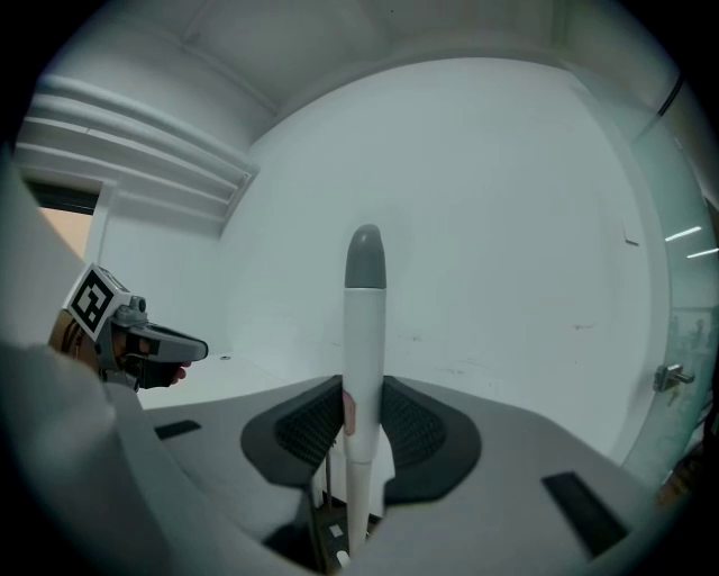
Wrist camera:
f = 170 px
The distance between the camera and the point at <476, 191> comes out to 413 millimetres.
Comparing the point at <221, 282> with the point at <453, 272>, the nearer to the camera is the point at <453, 272>.
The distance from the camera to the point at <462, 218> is 433 millimetres.
